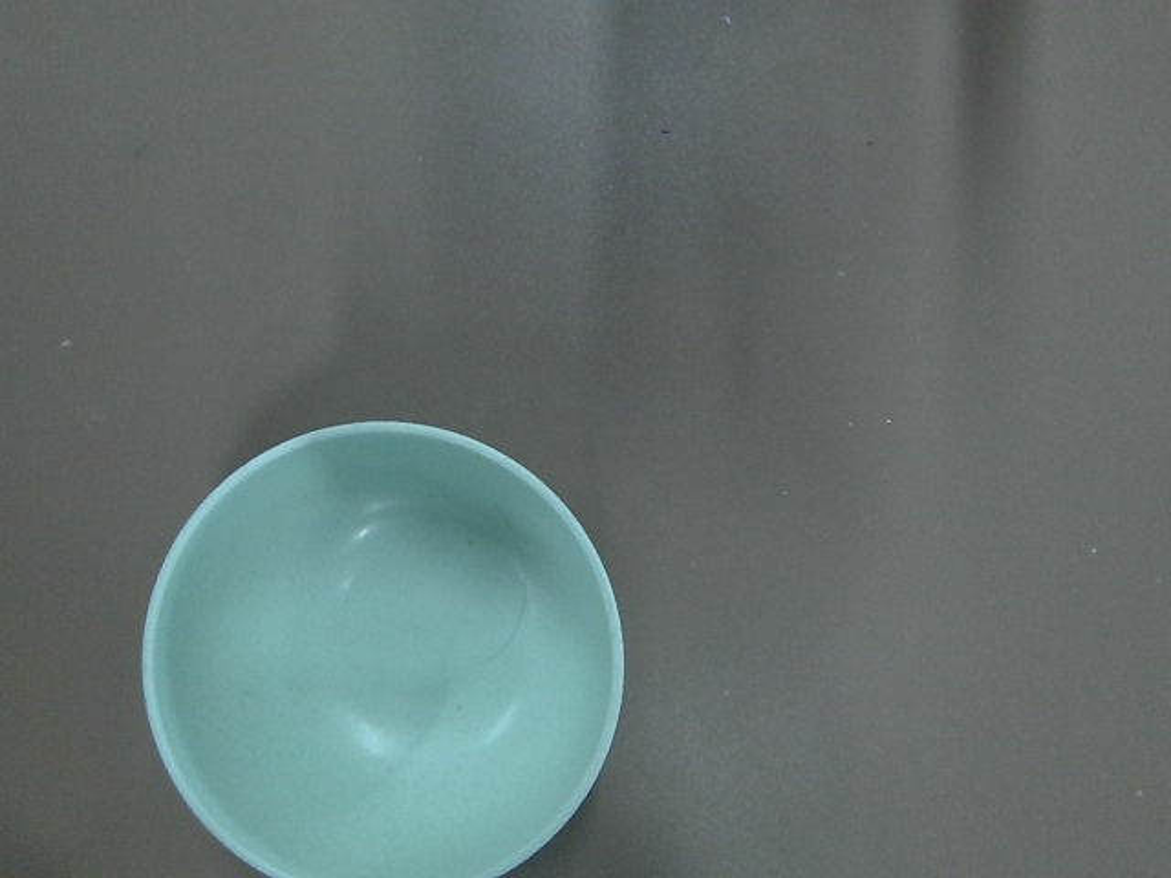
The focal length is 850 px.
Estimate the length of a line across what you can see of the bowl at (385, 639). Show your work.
True size ≈ 13.3 cm
Edges: (143, 650), (621, 650)
Apparent size = 621 - 143 = 478 px
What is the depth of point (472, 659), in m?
0.288
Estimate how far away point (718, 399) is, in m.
0.292
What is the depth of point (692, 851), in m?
0.289
